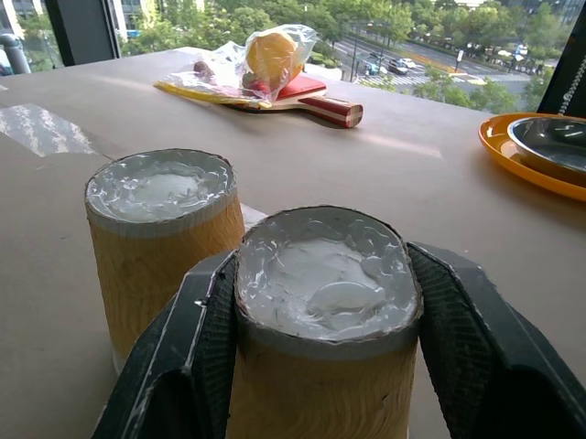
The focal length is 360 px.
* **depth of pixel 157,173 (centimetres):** 14
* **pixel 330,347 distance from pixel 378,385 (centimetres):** 2
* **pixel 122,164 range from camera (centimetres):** 14
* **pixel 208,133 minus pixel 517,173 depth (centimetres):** 8
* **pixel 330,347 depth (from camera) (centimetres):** 8
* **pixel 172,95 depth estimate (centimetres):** 50
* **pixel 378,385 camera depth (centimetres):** 8
